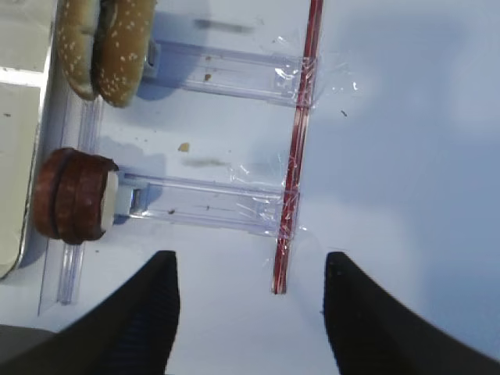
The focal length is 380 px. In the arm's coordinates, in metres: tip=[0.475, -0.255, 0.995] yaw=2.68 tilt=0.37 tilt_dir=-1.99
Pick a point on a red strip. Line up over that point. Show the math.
Red strip: pixel (291, 203)
Going straight down, the gripper lands at: (253, 204)
Error right in the image: about 0.031 m
Error up in the image: about 0.001 m
Image right, in the arm's axes = (cos(yaw), sin(yaw)) = (cos(2.68), sin(2.68)) = (-0.895, 0.445)
Image up, in the arm's axes = (-sin(yaw), cos(yaw)) = (-0.445, -0.895)
Move = error right * image right + error up * image up = 0.031 * (-0.895, 0.445) + 0.001 * (-0.445, -0.895) = (-0.028, 0.013) m
New position = tip + move = (0.475, -0.255) + (-0.028, 0.013) = (0.447, -0.242) m
Length of the move = sqrt((-0.028)^2 + 0.013^2) = 0.031 m
Lined up before moving (within 0.02 m)? 0.031 >= 0.02, so no
